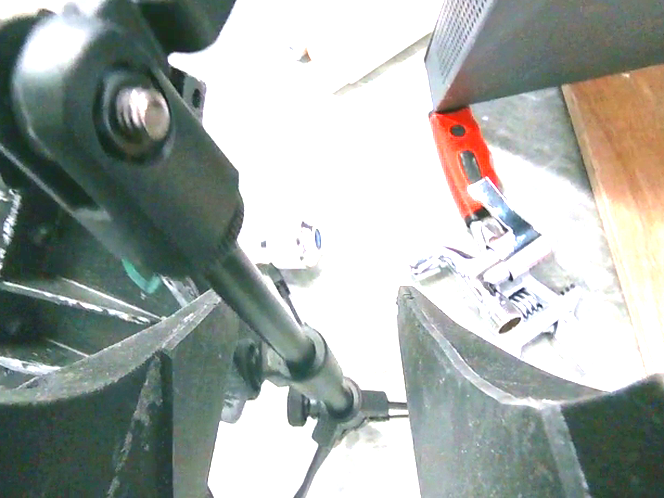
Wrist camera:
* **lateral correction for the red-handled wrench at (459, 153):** right
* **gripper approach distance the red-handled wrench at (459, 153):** 19.4 centimeters
